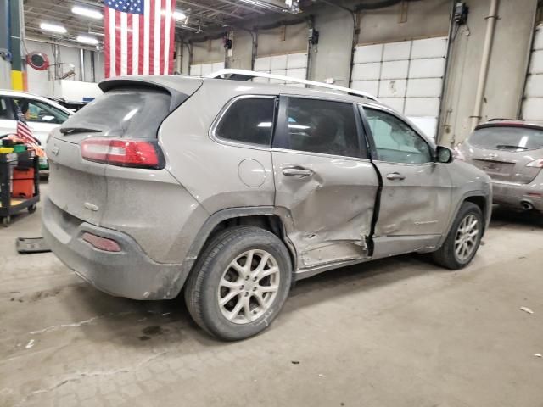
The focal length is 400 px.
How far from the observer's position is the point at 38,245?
157 inches

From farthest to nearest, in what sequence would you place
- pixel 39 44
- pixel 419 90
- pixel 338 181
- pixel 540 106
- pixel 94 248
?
1. pixel 39 44
2. pixel 419 90
3. pixel 540 106
4. pixel 338 181
5. pixel 94 248

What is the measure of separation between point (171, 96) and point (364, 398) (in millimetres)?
1985

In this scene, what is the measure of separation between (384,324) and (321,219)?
0.91 metres

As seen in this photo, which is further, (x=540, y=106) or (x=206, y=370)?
(x=540, y=106)

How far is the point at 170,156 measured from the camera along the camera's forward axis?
216 centimetres

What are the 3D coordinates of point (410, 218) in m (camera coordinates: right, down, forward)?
(1.22, 0.13, 3.51)

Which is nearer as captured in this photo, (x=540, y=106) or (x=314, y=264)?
(x=314, y=264)

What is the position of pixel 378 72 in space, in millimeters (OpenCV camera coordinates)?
(3260, -3982, 12156)

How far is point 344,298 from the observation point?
10.9ft

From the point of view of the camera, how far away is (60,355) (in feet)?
7.49

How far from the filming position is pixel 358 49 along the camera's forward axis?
12.7 metres

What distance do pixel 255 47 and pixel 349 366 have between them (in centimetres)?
1576

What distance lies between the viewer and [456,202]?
388 cm

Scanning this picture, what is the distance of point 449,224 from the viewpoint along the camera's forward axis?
390cm

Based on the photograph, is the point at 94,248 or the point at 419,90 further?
the point at 419,90

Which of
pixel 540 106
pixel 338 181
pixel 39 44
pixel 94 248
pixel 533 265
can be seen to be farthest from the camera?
pixel 39 44

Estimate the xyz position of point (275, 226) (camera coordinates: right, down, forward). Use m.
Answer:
(0.03, 0.16, 2.71)

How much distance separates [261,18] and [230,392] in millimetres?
16205

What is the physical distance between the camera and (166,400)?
1.98 metres

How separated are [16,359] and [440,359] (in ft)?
8.20

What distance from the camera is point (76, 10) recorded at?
14.8 m

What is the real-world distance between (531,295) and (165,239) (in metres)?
3.38
